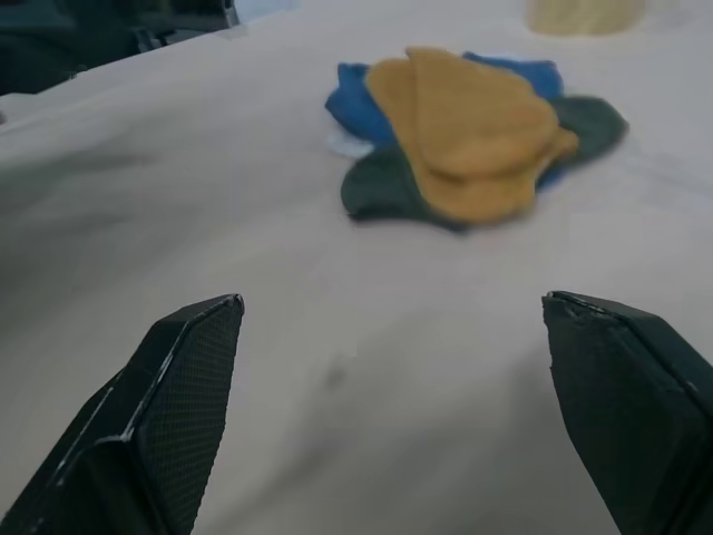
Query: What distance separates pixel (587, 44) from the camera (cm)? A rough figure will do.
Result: approximately 38 centimetres
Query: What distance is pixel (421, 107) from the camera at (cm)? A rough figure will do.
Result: approximately 27 centimetres
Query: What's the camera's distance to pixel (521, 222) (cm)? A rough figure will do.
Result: approximately 21 centimetres
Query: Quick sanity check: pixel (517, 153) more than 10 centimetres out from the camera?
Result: yep
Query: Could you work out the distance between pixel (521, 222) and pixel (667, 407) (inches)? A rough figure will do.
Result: approximately 6 inches
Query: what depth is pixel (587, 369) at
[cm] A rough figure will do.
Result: approximately 8 centimetres
